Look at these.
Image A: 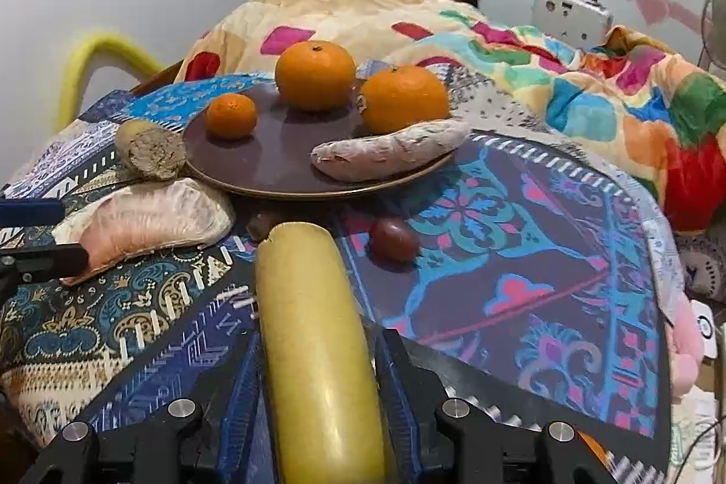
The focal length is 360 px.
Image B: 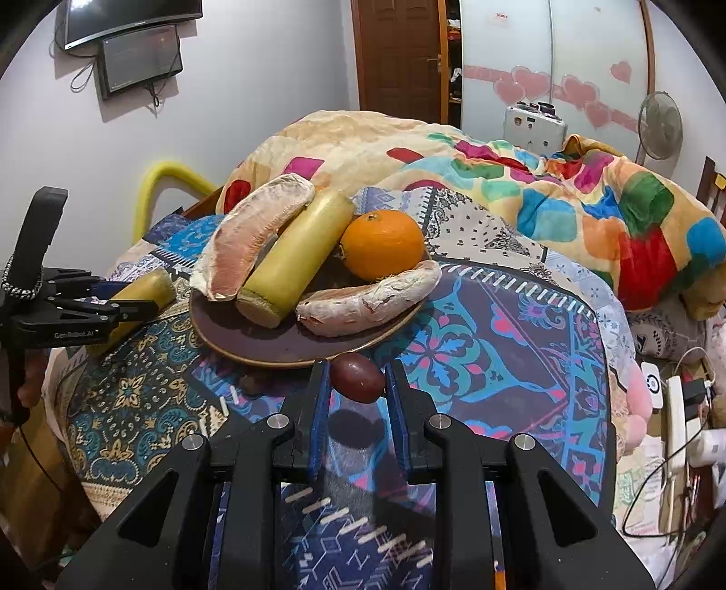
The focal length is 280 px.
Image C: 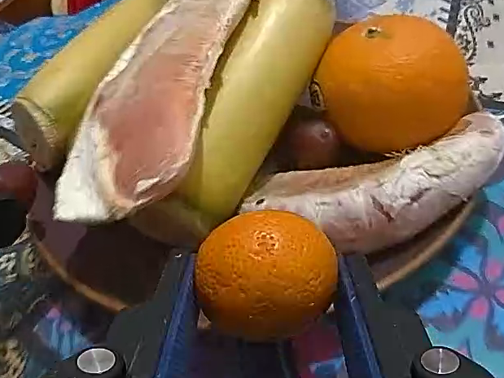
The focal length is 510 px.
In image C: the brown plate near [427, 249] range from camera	5.7 in.
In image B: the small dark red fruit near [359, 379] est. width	1.0 in.
